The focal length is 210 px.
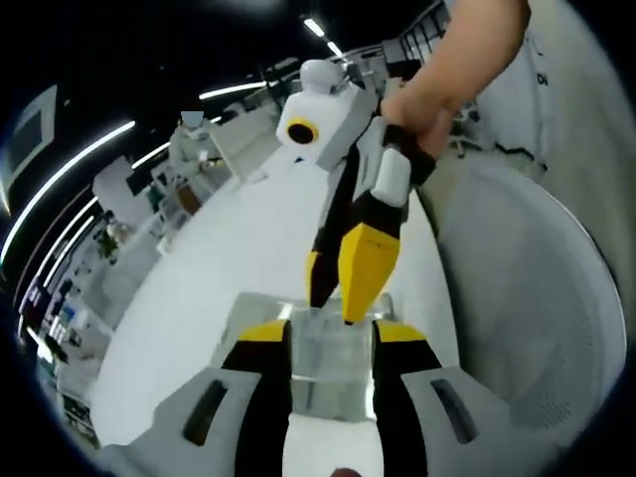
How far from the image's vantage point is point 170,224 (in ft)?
7.132

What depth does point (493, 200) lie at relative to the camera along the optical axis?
202 mm

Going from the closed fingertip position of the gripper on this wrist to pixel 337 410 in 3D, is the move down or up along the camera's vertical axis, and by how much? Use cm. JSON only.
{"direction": "down", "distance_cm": 17.0}

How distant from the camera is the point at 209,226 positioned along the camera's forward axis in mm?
850

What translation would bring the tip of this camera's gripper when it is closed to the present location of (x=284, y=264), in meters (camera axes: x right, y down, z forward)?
(-0.089, 0.023, 0.324)

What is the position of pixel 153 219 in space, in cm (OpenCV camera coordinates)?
(-235.2, -15.8, 214.5)

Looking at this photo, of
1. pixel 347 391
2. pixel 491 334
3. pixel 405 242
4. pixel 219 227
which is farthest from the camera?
pixel 219 227

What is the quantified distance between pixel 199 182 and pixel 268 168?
59.4cm

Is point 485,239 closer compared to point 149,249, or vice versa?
point 485,239

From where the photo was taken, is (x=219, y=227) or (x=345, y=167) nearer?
(x=345, y=167)

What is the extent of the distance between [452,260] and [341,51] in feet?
18.100

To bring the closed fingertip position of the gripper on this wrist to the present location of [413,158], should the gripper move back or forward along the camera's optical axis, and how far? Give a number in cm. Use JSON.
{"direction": "forward", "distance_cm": 4.2}

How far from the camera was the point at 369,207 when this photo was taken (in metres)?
0.096

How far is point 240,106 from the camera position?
4119 millimetres

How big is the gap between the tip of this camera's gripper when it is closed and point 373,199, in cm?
7.5

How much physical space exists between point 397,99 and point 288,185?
0.694 metres

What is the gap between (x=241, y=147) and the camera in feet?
3.776

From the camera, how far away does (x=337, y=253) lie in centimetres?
17.2

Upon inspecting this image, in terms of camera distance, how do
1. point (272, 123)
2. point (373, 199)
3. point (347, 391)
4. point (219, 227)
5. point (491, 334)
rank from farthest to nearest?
point (272, 123), point (219, 227), point (347, 391), point (491, 334), point (373, 199)

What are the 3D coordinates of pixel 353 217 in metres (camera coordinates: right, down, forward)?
(0.013, -0.007, 0.106)

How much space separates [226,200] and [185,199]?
2.428 meters

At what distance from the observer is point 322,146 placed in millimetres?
165

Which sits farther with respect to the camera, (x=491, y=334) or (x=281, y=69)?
(x=281, y=69)

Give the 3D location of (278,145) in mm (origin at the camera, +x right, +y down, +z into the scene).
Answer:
(-399, -705, 1619)

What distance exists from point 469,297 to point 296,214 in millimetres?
486

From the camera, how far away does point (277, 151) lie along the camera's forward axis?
150.6 cm

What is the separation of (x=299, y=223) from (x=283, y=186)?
1.074ft
